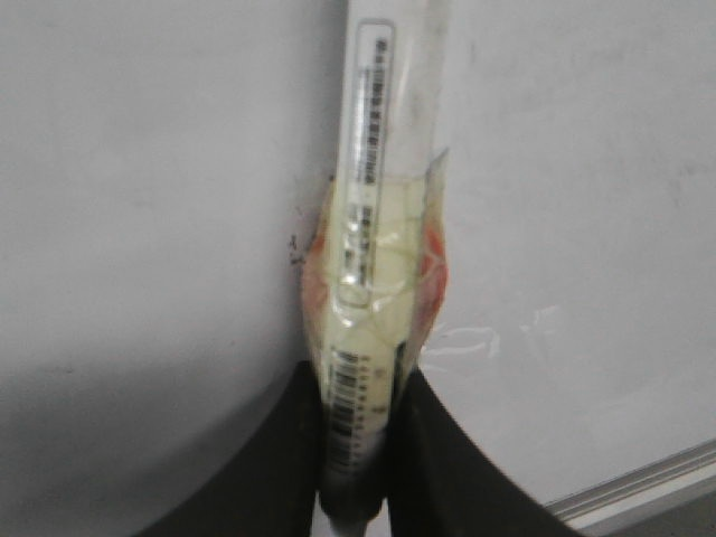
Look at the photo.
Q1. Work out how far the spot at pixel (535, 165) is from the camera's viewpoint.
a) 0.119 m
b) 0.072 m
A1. a

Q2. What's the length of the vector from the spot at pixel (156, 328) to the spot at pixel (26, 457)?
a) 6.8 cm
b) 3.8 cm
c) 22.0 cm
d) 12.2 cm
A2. b

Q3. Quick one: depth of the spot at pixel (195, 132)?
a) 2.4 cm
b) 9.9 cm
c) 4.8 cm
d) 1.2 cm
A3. b

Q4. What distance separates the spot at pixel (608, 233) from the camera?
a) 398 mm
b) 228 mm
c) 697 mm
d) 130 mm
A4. d

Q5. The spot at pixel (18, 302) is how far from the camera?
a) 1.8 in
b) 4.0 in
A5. b

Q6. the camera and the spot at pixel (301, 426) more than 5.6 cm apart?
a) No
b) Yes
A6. b

